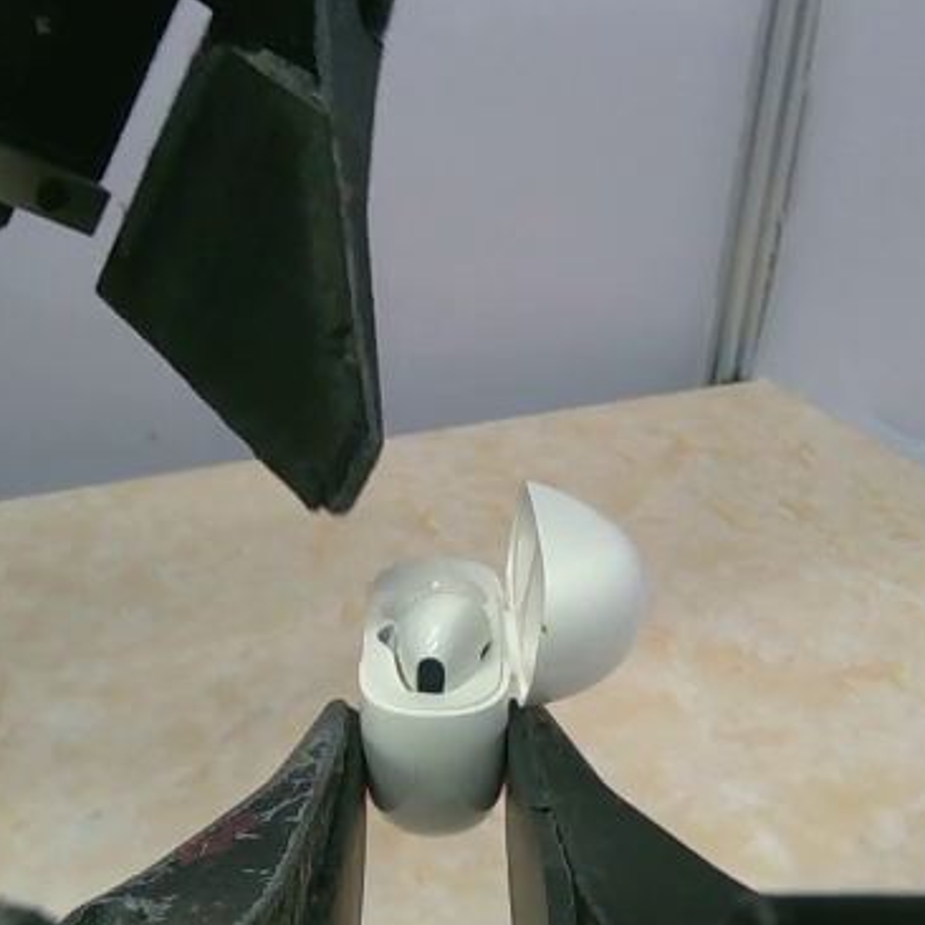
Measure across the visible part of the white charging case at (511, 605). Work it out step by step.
Actual span ≈ 4.6 cm
Opposite edges: (368, 767), (595, 511)
Span in pixels = sqrt((595 - 368)^2 + (767 - 511)^2) = 342 px
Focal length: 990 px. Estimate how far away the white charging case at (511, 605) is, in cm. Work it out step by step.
Depth = focal length * actual span / span in pixels = 990 * 4.6 / 342 = 13.3 cm
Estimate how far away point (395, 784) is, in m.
0.129
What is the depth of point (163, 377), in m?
0.727
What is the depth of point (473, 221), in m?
0.759
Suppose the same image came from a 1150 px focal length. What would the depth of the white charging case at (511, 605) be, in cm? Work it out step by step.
Depth = focal length * actual span / span in pixels = 1150 * 4.6 / 342 = 15.5 cm
